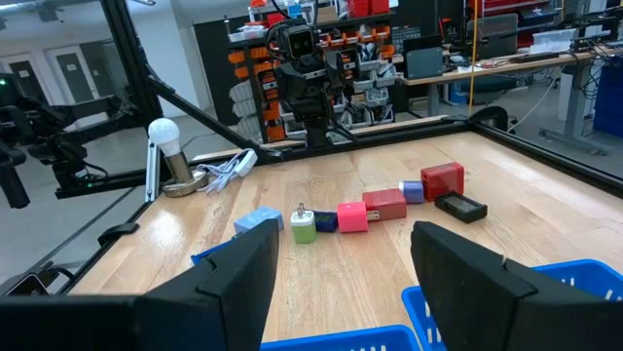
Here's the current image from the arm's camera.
Q: Should you shift left or right to be lined up with the red block at 442,176?
A: Right.
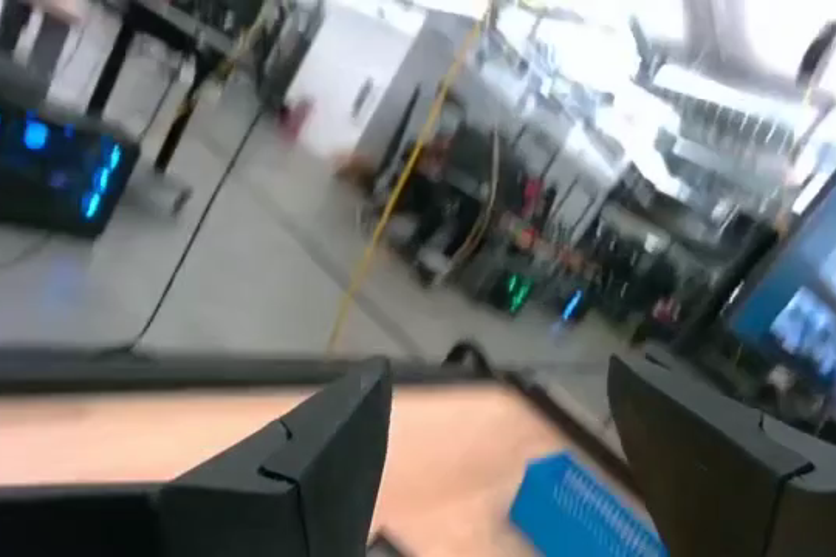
Q: Should you shift left or right to be lined up with the blue slatted plastic tray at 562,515?
A: Right.
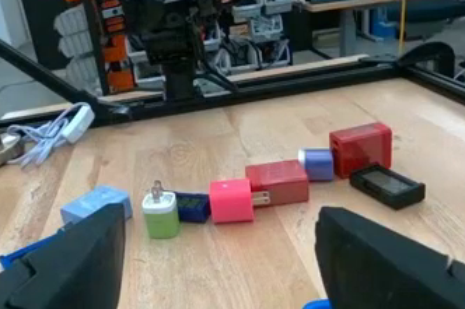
Q: Should you shift left or right to be lined up with the red block at 360,143?
A: Right.
